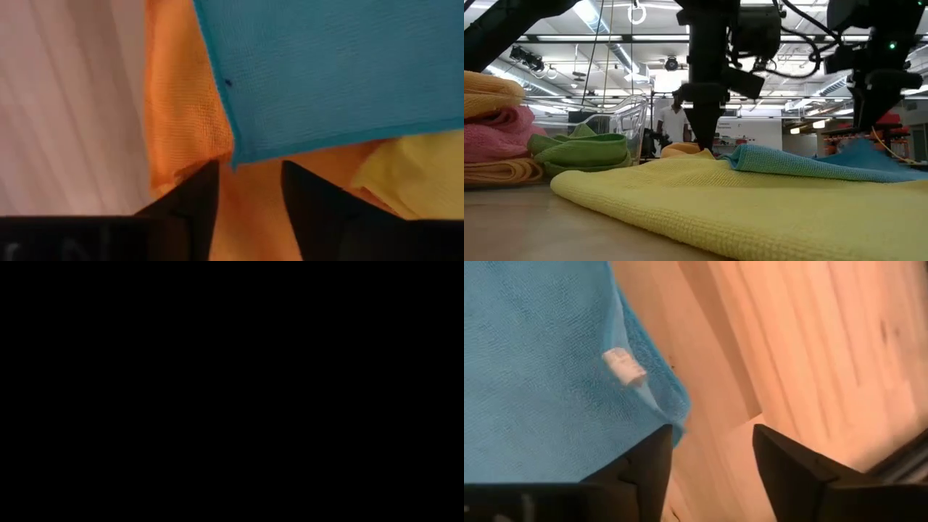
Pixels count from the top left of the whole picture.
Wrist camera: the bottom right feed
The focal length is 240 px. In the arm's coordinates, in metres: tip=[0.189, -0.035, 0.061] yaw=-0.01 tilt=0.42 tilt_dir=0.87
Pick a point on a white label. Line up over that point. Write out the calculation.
White label: pixel (624, 366)
Going straight down, the gripper lands at: (680, 412)
Error right in the picture ≈ -0.041 m
Error up in the picture ≈ 0.034 m
Picture right, in the arm's axes = (cos(yaw), sin(yaw)) = (cos(-0.01), sin(-0.01)) = (1.000, -0.010)
Picture up, in the arm's axes = (-sin(yaw), cos(yaw)) = (0.010, 1.000)
Move = error right · picture right + error up · picture up = -0.041 · (1.000, -0.010) + 0.034 · (0.010, 1.000) = (-0.041, 0.034) m
Target = tip + move = (0.189, -0.035) + (-0.041, 0.034) = (0.148, -0.001) m
Distance to move = √((-0.041)² + 0.034²) = 0.053 m
Already lined up (within 0.02 m)? 0.053 ≥ 0.02, so no
